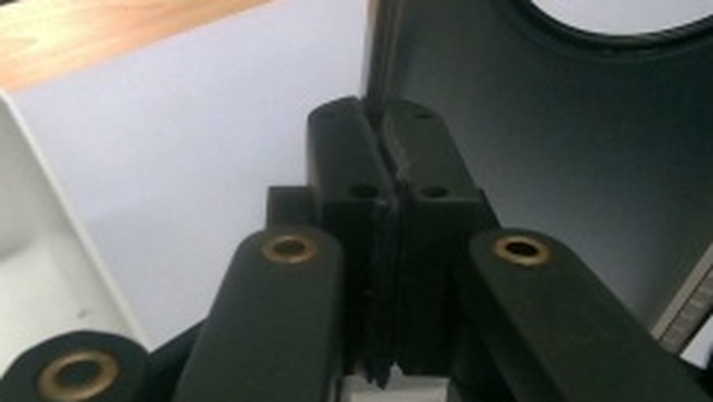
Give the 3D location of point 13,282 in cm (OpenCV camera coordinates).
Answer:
(-14.9, 3.5, 27.0)

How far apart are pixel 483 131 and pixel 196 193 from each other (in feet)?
0.685

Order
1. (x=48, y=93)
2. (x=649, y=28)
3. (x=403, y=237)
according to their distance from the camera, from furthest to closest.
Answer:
1. (x=649, y=28)
2. (x=48, y=93)
3. (x=403, y=237)

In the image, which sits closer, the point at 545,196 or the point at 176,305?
the point at 545,196

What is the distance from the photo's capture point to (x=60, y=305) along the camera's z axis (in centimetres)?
26.7

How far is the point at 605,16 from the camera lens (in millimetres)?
472

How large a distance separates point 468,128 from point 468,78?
0.043 ft

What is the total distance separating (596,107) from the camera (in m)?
0.139

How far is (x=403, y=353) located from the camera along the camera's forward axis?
90 mm

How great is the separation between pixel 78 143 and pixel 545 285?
0.995 ft

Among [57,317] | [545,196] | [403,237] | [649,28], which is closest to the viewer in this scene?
[403,237]

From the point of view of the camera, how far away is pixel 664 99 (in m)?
0.136

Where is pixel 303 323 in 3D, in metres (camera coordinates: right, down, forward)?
(-0.006, 0.013, 0.067)

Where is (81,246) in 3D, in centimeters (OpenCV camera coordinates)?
(-8.6, 1.4, 19.5)

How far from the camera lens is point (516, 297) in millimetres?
71

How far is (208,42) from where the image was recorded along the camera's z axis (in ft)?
1.266

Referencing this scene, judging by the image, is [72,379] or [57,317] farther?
[57,317]

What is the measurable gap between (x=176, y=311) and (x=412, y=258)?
0.215 meters

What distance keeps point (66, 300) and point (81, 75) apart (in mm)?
144

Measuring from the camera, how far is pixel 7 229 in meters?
0.270

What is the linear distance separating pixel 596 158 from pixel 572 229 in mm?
24

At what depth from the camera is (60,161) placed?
1.041 feet

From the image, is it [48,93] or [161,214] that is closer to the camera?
[161,214]
